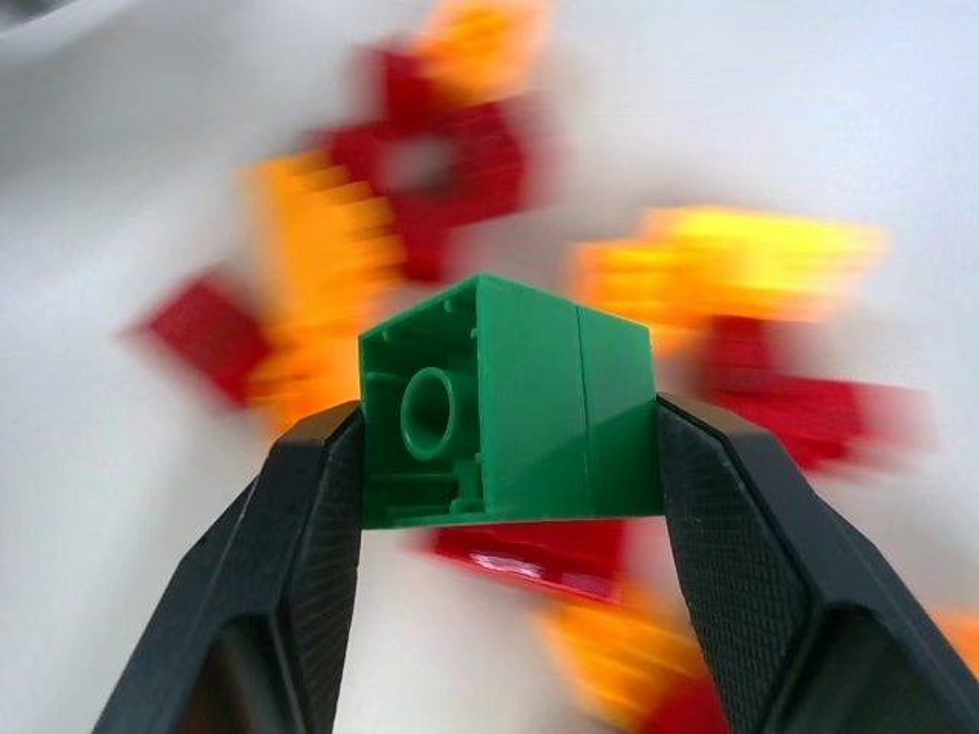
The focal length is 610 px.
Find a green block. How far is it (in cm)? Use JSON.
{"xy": [505, 404], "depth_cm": 8.4}
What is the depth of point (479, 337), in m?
0.09
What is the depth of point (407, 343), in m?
0.10
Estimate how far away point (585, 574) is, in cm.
14.3
